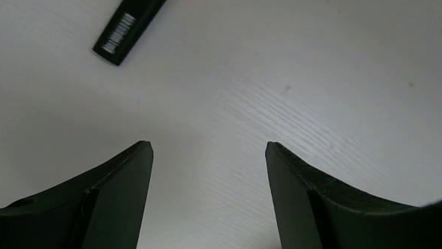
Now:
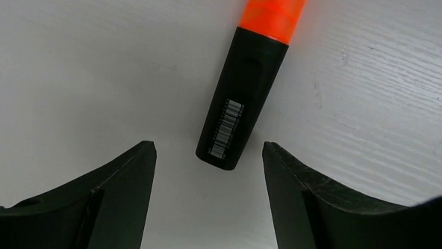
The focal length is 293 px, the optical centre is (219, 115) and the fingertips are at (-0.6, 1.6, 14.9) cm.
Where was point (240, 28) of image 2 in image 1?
out of view
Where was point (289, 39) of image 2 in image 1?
out of view
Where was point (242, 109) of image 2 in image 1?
[134, 21]
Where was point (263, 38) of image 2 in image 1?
out of view
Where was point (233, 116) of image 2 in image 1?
[126, 24]
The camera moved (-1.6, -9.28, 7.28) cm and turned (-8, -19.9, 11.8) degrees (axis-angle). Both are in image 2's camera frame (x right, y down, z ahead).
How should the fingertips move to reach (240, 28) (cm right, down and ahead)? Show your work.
Same point in image 1: out of view, so can't triangulate
Estimated depth ≈ 14.3 cm
Right of the camera = (x − centre x) × depth / focal length = (240 − 219) × 14.3 / 293 = 1.0 cm
Down from the camera = (y − centre y) × depth / focal length = (28 − 115) × 14.3 / 293 = -4.2 cm
Offset = (right, down, depth) − fingertips = (1.0, -4.2, 14.3) − (-0.6, 1.6, 14.9) = (1.6, -5.8, -0.6) cm
Between the fingers? no
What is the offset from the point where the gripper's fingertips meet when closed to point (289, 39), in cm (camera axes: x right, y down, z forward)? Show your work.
Same point in image 1: out of view, so can't triangulate
Estimated depth ≈ 14.2 cm
Right of the camera = (x − centre x) × depth / focal length = (289 − 219) × 14.2 / 293 = 3.4 cm
Down from the camera = (y − centre y) × depth / focal length = (39 − 115) × 14.2 / 293 = -3.7 cm
Offset = (right, down, depth) − fingertips = (3.4, -3.7, 14.2) − (-0.6, 1.6, 14.9) = (4.0, -5.3, -0.7) cm
Between the fingers? no
